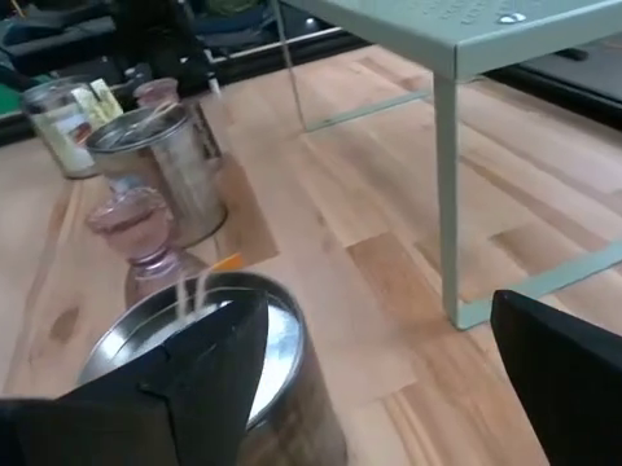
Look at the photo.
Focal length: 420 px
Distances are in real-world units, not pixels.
As the crow flies, the spot at pixel (340, 313) to the spot at pixel (55, 187) is 0.392 meters.
As the crow flies, the spot at pixel (397, 266) to the spot at pixel (425, 22) is 0.156 meters.
As the crow flies, the spot at pixel (235, 91) to the spot at pixel (210, 198) is 0.339 meters.
The distance between the lens and the spot at pixel (397, 266) is 0.279 meters.
Comparing the spot at pixel (210, 198) with the spot at pixel (128, 157), the object at greater depth is the spot at pixel (210, 198).
From the lens, the spot at pixel (425, 22) is about 0.168 meters away.
The scene depth at the spot at pixel (235, 91) is 0.633 meters.
The spot at pixel (340, 313) has a depth from the camera of 0.257 meters.
